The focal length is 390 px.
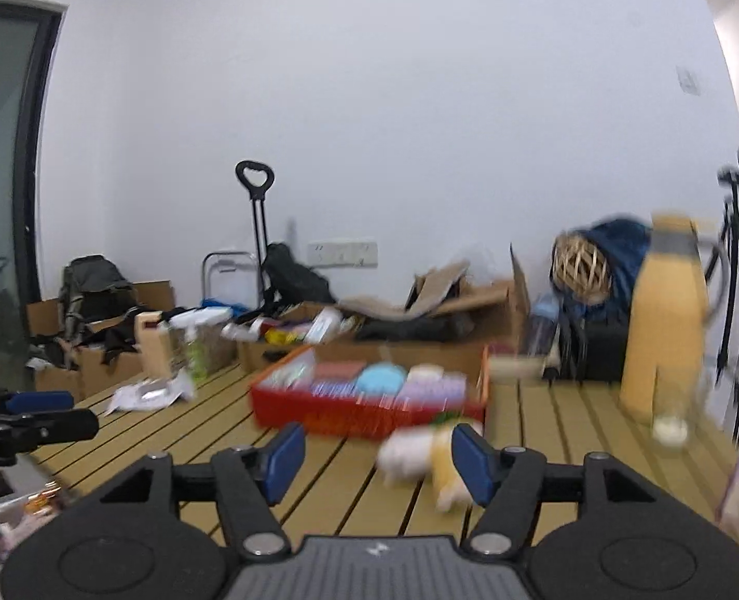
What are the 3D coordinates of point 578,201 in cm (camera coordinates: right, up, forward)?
(64.3, 32.1, 105.5)

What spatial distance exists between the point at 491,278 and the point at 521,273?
9.68 inches

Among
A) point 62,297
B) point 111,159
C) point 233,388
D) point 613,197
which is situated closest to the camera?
point 233,388

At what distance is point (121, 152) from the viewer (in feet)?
5.137

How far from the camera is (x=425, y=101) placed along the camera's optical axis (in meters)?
1.151

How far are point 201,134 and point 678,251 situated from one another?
164.6cm

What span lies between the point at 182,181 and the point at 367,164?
829mm

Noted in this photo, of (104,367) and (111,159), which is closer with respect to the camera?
(104,367)

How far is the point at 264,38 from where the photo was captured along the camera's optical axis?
4.149 feet

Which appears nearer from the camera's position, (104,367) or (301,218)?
(104,367)

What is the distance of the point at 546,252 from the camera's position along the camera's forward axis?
1.114 metres

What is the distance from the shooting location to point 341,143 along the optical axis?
49.79 inches

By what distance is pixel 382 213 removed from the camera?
4.151 feet

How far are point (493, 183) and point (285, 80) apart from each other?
85.7 cm

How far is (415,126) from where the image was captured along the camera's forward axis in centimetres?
117.7

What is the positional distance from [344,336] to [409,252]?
0.541m

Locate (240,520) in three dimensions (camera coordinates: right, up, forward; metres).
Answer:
(-0.024, -0.040, 0.060)

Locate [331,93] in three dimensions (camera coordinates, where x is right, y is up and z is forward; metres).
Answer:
(-0.138, 0.743, 1.238)

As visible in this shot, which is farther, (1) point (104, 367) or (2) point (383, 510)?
(1) point (104, 367)

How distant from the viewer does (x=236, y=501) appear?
67 millimetres

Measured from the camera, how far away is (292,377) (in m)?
0.559

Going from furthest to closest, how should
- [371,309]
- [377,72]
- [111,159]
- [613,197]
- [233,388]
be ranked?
[111,159], [377,72], [613,197], [371,309], [233,388]

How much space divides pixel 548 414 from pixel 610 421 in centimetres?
10.0
